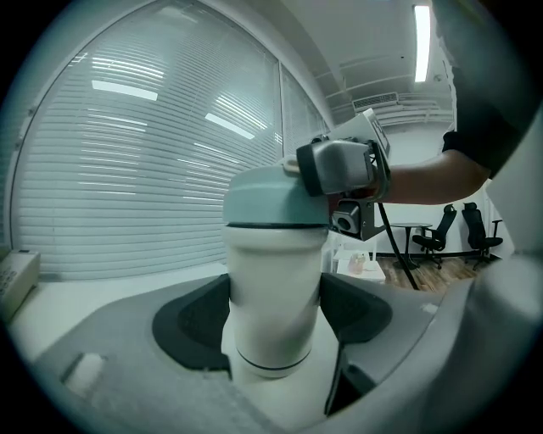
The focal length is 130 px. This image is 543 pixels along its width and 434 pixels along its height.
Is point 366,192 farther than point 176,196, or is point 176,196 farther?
point 176,196

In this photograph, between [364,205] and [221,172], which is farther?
[221,172]

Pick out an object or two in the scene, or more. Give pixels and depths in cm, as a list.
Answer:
- cup (273, 288): 6.5 cm

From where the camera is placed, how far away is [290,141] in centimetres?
85.5

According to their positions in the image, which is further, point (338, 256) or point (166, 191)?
point (338, 256)

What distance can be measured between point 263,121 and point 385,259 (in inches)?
118.10

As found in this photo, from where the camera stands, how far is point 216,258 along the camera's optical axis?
446 millimetres

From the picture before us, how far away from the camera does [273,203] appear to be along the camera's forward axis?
63mm

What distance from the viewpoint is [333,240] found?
1440 millimetres

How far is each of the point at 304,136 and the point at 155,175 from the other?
1.162 meters

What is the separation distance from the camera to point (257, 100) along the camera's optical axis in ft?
1.985

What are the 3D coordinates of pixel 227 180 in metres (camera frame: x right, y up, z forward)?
(-0.180, 0.137, 0.489)

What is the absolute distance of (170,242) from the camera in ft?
1.061

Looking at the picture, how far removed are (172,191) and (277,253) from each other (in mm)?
421

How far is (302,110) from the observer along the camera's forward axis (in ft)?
3.572

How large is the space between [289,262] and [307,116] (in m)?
1.620

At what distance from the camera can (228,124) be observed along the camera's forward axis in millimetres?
477

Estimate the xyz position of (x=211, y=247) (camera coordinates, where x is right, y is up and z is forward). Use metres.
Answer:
(-0.223, -0.118, 0.434)
